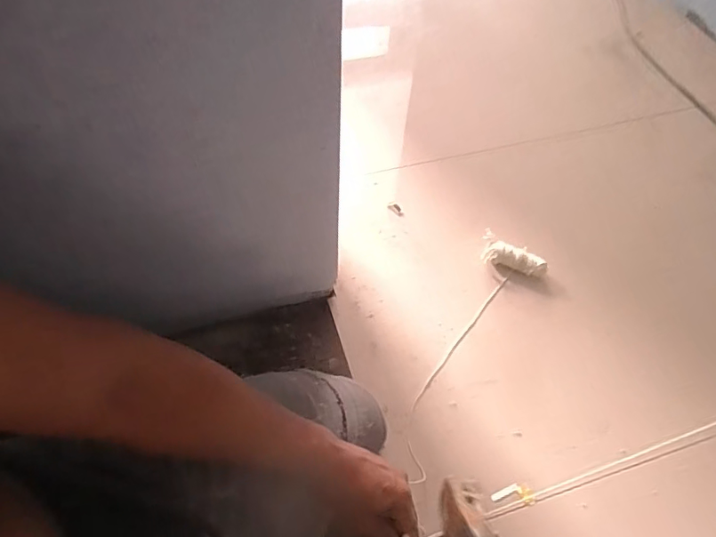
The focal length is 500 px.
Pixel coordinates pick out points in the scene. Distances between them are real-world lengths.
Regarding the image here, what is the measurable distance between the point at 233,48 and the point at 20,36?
0.492 ft

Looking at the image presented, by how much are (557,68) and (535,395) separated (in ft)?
2.47

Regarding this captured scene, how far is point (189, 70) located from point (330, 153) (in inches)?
6.96

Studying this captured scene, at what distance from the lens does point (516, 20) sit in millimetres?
1218

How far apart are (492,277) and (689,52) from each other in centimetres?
85.1

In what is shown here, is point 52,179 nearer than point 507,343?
Yes

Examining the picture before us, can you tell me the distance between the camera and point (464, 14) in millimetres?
1245

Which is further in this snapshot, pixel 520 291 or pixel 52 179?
pixel 520 291

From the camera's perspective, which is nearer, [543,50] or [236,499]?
[236,499]

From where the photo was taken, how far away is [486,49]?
1174 mm

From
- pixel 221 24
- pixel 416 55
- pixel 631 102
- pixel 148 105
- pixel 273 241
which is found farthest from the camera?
pixel 416 55

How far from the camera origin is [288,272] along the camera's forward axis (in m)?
0.70

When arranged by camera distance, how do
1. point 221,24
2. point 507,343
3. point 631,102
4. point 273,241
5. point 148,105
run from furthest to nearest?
point 631,102 > point 507,343 > point 273,241 > point 148,105 > point 221,24

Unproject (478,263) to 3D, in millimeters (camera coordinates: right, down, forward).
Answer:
(195, -8, 809)

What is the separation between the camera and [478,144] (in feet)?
3.17

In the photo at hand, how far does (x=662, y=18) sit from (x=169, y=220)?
1.32 meters

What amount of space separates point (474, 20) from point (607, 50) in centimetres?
31.7

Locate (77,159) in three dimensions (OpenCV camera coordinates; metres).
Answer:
(-0.255, -0.099, 0.454)

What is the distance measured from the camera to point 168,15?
37.0 cm

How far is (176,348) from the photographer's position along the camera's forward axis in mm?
388

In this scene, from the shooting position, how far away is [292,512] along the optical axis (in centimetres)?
46.5

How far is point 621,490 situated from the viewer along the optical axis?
0.64 m

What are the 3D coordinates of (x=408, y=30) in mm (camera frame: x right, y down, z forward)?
(125, -586, 1228)
